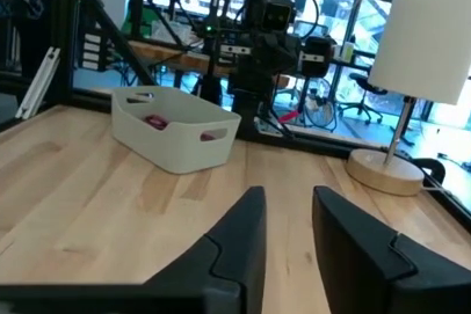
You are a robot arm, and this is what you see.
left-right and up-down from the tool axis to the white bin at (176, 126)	left by 12.8 centimeters and down by 10.7 centimeters
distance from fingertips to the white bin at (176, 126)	43.5 centimeters
